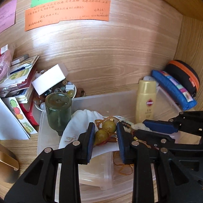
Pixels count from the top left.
distance camera the spot at (x=144, y=35) 0.22 meters
Along the viewing direction, how far away is the spot at (x=104, y=131)? 0.11 meters
Give the depth of the white drawstring cloth pouch at (x=81, y=123) relative to the camera. 0.16 meters
What distance separates the spot at (x=68, y=66) from the white drawstring cloth pouch at (x=81, y=123)? 0.16 meters
Is the small olive-green double-bulb gourd charm at (x=105, y=132) further away from the camera than the spot at (x=187, y=79)? Write 1 for yes and 0 for no. 0
Could you work out the distance between the spot at (x=26, y=121) and the small olive-green double-bulb gourd charm at (x=105, y=132)? 0.17 meters
Compare the depth of the spot at (x=26, y=121) and the spot at (x=68, y=66). Which is farther? the spot at (x=68, y=66)
